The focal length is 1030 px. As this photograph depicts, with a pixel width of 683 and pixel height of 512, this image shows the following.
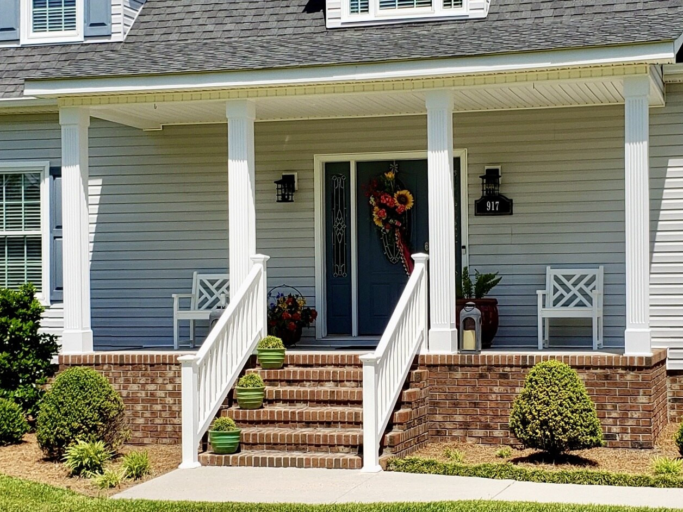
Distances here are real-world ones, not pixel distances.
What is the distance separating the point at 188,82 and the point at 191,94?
1.22 feet

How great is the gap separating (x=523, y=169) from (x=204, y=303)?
161 inches

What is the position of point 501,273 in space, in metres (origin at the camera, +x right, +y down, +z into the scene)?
(1.82, 0.20, 11.70)

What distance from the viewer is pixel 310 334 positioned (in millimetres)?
12274

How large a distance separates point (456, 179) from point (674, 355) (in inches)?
123

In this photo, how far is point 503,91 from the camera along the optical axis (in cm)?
1026

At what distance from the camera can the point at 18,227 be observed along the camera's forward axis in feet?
42.3

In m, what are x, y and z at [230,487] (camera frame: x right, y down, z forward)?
(-0.88, 1.82, 8.10)

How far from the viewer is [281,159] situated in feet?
40.8

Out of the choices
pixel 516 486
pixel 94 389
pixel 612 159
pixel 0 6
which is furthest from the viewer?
pixel 0 6

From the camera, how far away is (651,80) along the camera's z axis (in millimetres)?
9681

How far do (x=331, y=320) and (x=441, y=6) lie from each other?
3923mm

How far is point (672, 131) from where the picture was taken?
10985 millimetres

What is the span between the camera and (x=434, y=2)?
12.0 m

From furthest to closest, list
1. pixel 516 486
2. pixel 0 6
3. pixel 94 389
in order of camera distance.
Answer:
pixel 0 6 > pixel 94 389 > pixel 516 486

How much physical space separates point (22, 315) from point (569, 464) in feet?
19.0

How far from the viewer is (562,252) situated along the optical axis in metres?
11.5

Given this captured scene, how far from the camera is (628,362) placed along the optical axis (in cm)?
931

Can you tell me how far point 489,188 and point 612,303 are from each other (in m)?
1.87

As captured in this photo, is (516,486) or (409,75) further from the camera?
(409,75)

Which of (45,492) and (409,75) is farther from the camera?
(409,75)

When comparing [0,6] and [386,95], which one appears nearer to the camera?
[386,95]

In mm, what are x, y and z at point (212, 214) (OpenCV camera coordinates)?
(-1572, -502, 12566)
